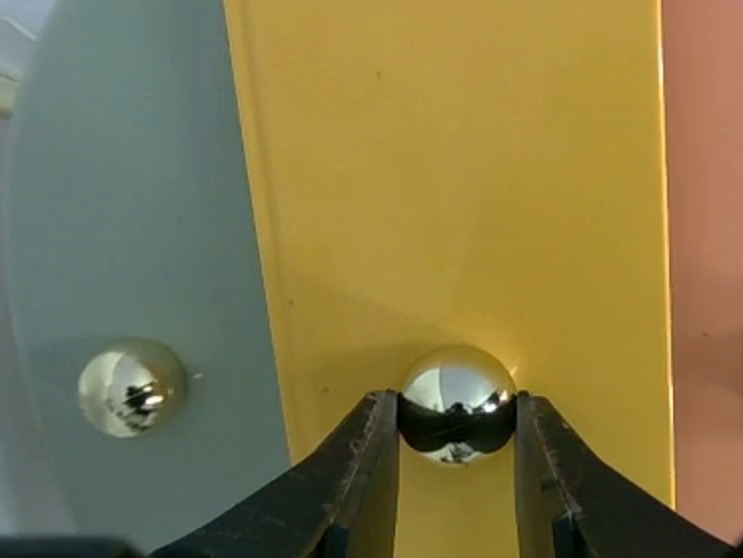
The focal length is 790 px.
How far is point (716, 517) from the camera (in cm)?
16.0
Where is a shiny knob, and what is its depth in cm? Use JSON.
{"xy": [458, 393], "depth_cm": 14.3}
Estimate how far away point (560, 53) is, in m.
0.137
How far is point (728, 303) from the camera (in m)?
0.149
